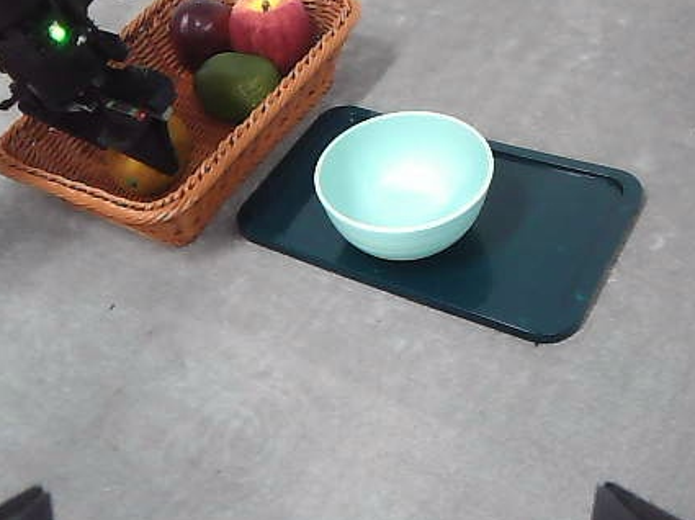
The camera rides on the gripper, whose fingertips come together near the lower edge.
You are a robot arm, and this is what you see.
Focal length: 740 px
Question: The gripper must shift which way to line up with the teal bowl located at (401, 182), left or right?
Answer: right

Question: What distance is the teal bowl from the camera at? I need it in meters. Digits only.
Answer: 0.545

